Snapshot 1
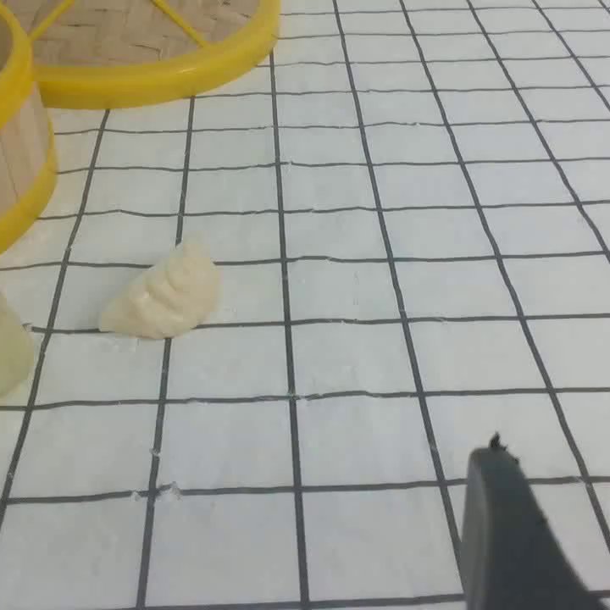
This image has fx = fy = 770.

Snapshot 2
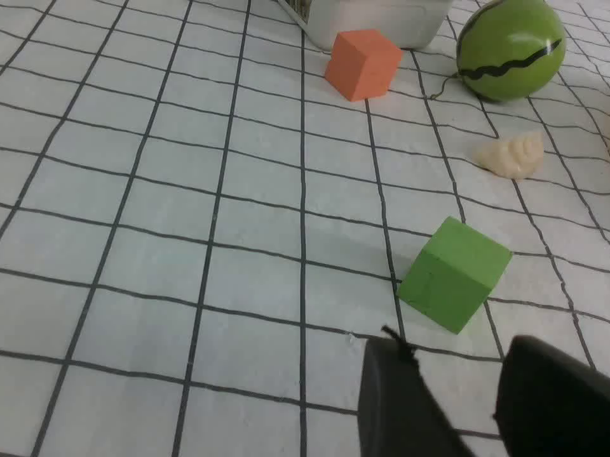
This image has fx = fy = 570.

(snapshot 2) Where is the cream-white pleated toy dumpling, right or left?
Right.

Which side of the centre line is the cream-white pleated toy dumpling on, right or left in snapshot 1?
Left.

